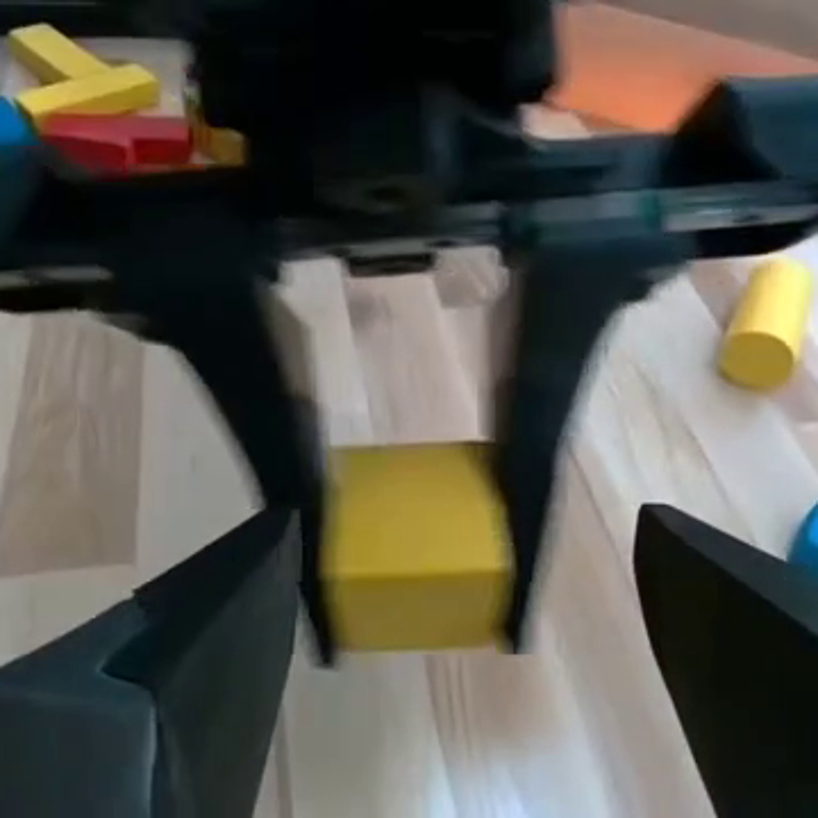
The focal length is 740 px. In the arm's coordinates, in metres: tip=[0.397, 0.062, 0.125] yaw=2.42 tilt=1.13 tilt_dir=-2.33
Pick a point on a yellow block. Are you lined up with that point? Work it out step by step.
Yellow block: at (414, 557)
Spot straight below the gripper: (448, 638)
Offset right in the picture ≈ -0.007 m
Offset up in the picture ≈ 0.008 m
Picture right, in the arm's axes = (cos(yaw), sin(yaw)) = (cos(2.42), sin(2.42)) = (-0.751, 0.661)
Picture up, in the arm's axes = (-sin(yaw), cos(yaw)) = (-0.661, -0.751)
Move = offset right × picture right + offset up × picture up = -0.007 × (-0.751, 0.661) + 0.008 × (-0.661, -0.751) = (0.000, -0.011) m
New position = tip + move = (0.397, 0.062) + (0.000, -0.011) = (0.397, 0.051) m
Length of the move = √(0.000² + (-0.011)²) = 0.011 m
Lined up (within 0.02 m)? 0.011 < 0.02, so yes
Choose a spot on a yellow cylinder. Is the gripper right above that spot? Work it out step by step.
Yellow cylinder: at (757, 351)
Spot straight below the gripper: (448, 638)
Offset right in the picture ≈ 0.148 m
Offset up in the picture ≈ 0.174 m
Picture right, in the arm's axes = (cos(yaw), sin(yaw)) = (cos(2.42), sin(2.42)) = (-0.751, 0.661)
Picture up, in the arm's axes = (-sin(yaw), cos(yaw)) = (-0.661, -0.751)
Move = offset right × picture right + offset up × picture up = 0.148 × (-0.751, 0.661) + 0.174 × (-0.661, -0.751) = (-0.226, -0.033) m
New position = tip + move = (0.397, 0.062) + (-0.226, -0.033) = (0.171, 0.029) m
Length of the move = √((-0.226)² + (-0.033)²) = 0.228 m
Lined up (within 0.02 m)? 0.228 ≥ 0.02, so no
